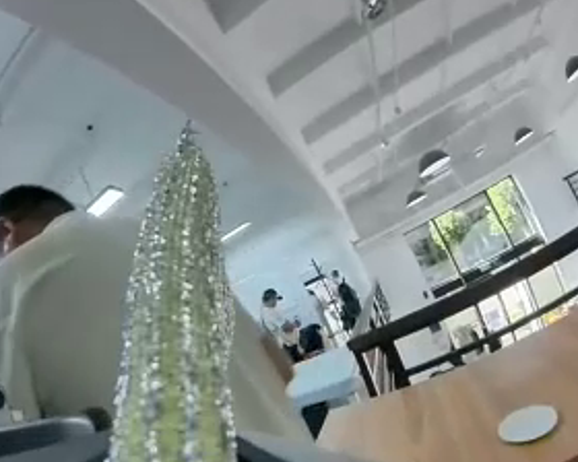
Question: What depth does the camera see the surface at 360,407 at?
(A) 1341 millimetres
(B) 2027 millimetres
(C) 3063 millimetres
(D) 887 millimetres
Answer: (A)

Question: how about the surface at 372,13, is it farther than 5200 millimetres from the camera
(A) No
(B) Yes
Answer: (A)

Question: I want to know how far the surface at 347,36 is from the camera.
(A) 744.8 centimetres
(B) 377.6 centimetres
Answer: (B)

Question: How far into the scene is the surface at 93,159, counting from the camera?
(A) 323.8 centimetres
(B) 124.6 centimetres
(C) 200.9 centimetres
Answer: (A)

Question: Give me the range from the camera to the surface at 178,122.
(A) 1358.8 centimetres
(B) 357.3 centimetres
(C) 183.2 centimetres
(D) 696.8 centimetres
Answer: (B)

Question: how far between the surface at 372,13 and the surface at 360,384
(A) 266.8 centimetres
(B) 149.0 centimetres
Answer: (A)

